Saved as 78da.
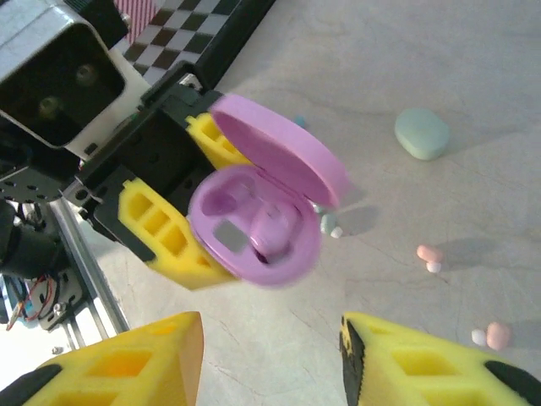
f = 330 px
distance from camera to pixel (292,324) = 0.325 m
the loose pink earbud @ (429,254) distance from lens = 0.299 m
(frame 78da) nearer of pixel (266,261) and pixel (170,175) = Pixel (266,261)
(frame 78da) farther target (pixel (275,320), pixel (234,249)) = Pixel (275,320)
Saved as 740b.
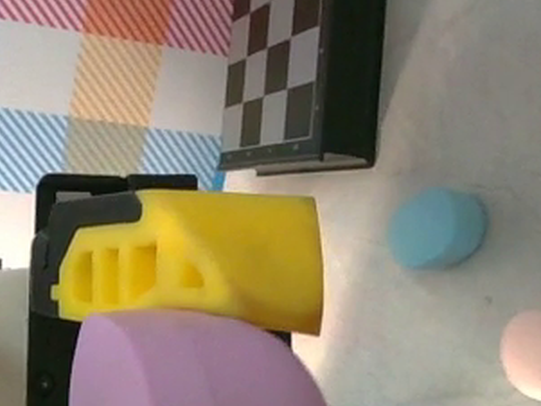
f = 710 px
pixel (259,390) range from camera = 0.084 m
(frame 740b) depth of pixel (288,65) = 0.545 m
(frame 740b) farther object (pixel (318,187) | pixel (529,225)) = Pixel (318,187)
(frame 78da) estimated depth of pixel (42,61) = 0.106 m
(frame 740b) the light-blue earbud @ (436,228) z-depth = 0.410 m
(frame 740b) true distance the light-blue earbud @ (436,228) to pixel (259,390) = 0.338 m
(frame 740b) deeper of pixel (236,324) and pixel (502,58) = Pixel (502,58)
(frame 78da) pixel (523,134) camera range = 0.328 m
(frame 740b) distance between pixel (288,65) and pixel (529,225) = 0.229 m
